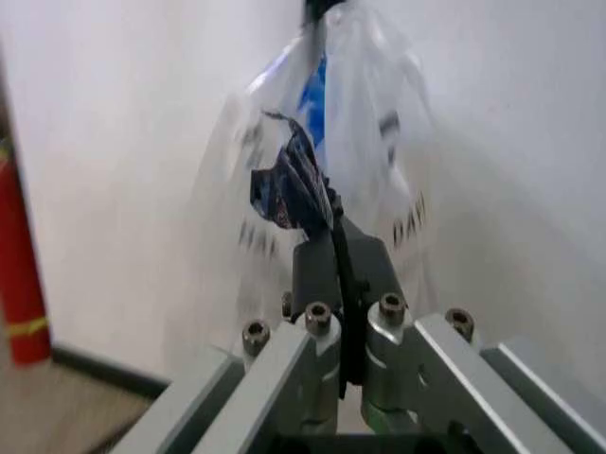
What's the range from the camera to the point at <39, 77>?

Around 670 millimeters.

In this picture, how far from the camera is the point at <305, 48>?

It's roughly 432 millimeters from the lens.

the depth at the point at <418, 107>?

Maybe 424 millimeters.

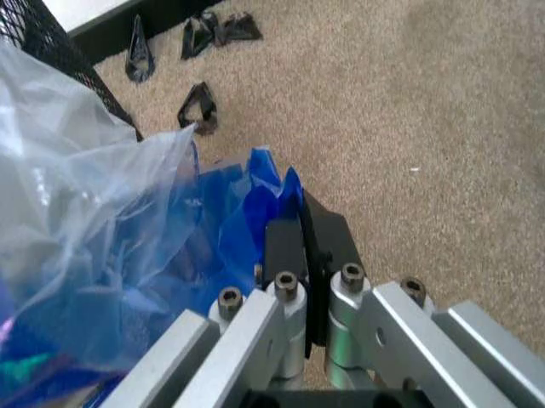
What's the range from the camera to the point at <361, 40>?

Around 353 millimeters.

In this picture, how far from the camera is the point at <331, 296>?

It's roughly 89 millimeters from the lens.

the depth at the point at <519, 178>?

Maybe 261 millimeters.

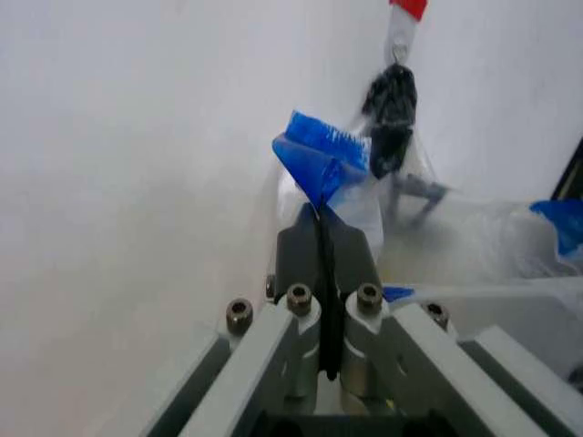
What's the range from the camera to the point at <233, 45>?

Around 342 millimeters.

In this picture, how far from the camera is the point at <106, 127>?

It's roughly 335 millimeters from the lens.

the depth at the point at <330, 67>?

Maybe 389 millimeters.

